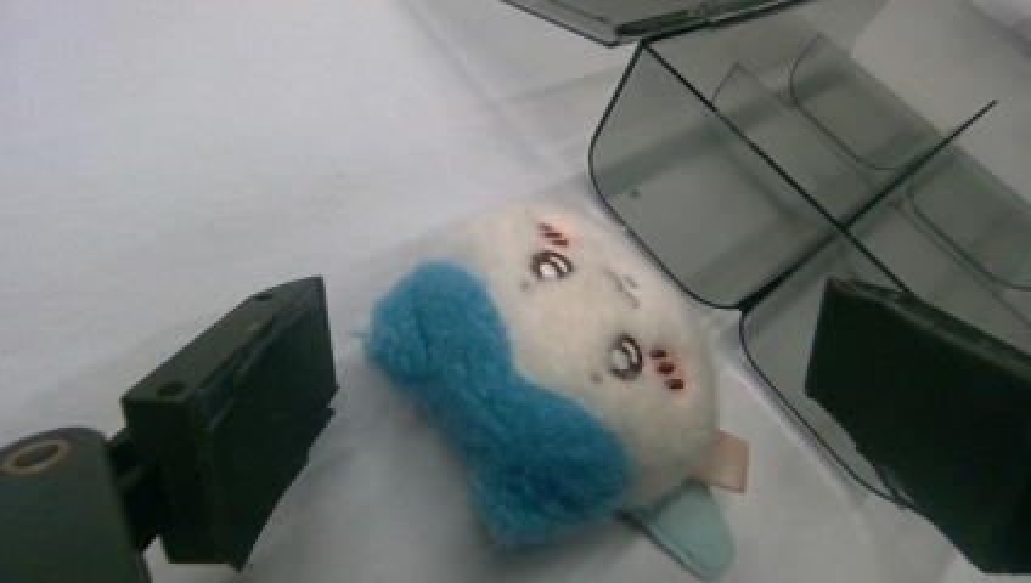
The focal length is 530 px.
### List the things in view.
Plush toy, clear divided container, gripper jaws, white surface.

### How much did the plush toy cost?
Can't tell from the photo.

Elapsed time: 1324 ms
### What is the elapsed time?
1324 ms

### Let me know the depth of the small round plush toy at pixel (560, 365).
8.4 centimetres

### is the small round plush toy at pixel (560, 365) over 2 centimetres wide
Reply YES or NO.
YES

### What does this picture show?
A white and blue plush toy with an embroidered face lies on a white surface between two dark gripper jaws, next to a clear grey divided container.

